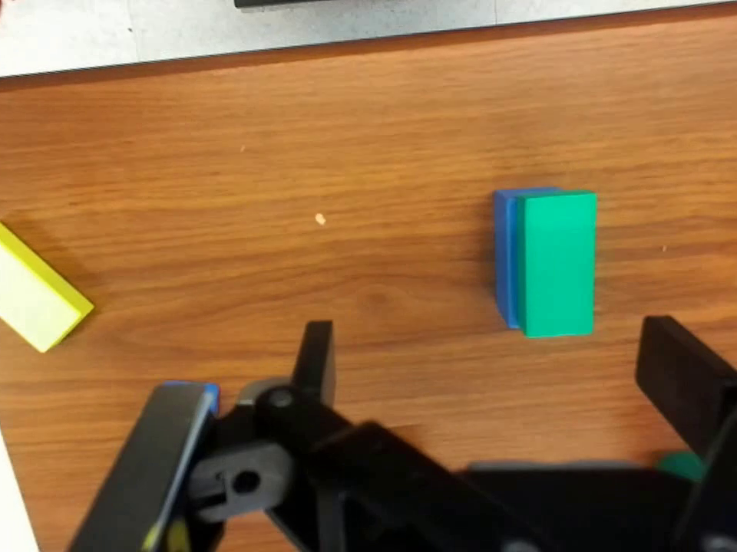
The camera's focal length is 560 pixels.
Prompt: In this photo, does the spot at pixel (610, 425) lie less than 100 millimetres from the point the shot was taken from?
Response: No.

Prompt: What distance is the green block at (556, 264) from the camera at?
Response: 227 millimetres.

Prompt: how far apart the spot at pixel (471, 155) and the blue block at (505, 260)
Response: 53 millimetres.

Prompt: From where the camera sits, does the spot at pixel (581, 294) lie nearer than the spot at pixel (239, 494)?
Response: No.

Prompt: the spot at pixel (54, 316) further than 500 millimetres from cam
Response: No.

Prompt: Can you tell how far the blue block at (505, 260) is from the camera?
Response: 251 millimetres.

